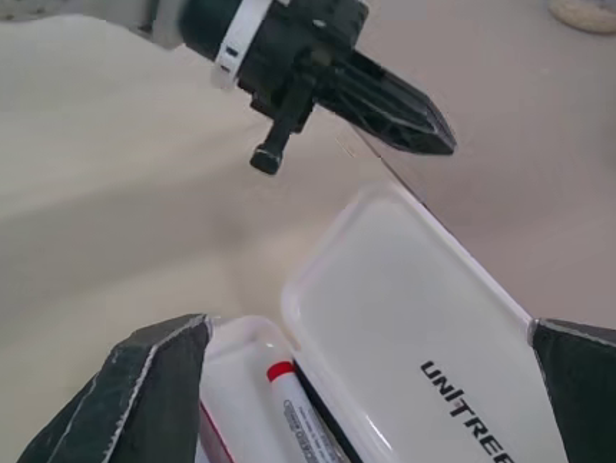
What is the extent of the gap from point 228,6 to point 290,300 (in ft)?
0.456

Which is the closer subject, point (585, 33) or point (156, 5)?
point (156, 5)

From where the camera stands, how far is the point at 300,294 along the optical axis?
0.275 m

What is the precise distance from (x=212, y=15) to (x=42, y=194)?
15.6 cm

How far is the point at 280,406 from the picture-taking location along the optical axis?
0.832 ft

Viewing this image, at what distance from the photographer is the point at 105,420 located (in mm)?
64

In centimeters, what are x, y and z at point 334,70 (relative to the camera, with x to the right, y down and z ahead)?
(1.3, -7.3, 26.6)

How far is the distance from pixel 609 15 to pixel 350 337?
1.486 ft

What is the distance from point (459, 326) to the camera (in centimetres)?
22.2

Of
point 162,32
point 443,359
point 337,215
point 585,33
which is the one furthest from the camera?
point 585,33

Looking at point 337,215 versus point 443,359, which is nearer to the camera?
point 443,359

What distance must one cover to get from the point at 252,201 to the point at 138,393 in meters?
0.287

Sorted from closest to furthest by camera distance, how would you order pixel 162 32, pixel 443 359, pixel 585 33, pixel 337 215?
pixel 443 359 < pixel 162 32 < pixel 337 215 < pixel 585 33

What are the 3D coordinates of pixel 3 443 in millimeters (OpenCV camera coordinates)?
(-131, 91, 242)

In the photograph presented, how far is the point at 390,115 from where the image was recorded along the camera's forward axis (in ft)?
0.890

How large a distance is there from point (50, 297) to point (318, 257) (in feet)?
0.466

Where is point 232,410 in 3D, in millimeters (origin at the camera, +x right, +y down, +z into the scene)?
(-34, 82, 257)

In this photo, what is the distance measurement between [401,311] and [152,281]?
140 mm

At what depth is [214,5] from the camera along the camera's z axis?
0.268 metres

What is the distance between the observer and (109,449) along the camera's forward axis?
60 millimetres

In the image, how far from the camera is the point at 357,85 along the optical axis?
0.879ft

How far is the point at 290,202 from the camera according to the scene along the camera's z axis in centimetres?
35.4

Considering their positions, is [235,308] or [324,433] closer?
[324,433]
